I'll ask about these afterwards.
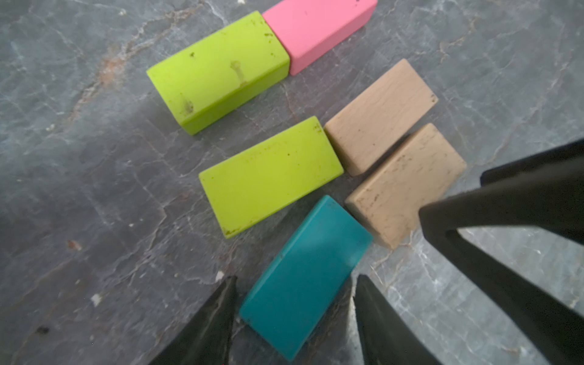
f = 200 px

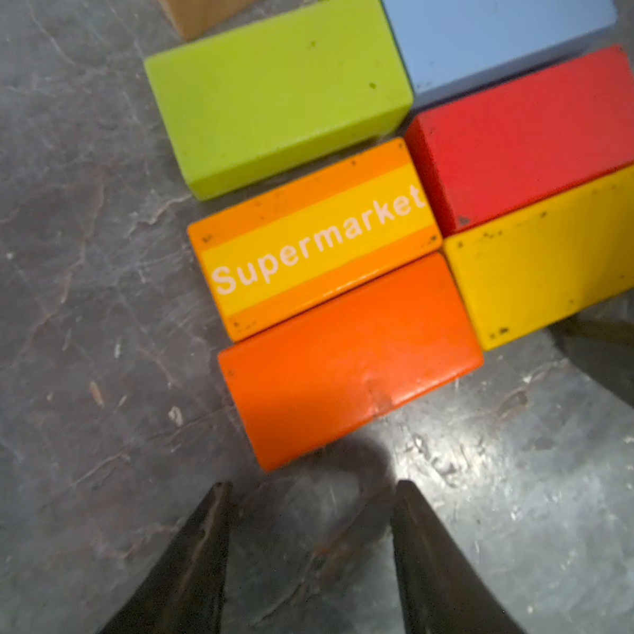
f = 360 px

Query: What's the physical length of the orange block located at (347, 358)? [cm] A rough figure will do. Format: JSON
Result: {"estimate_cm": 6}
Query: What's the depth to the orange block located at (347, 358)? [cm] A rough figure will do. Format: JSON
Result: {"estimate_cm": 9}
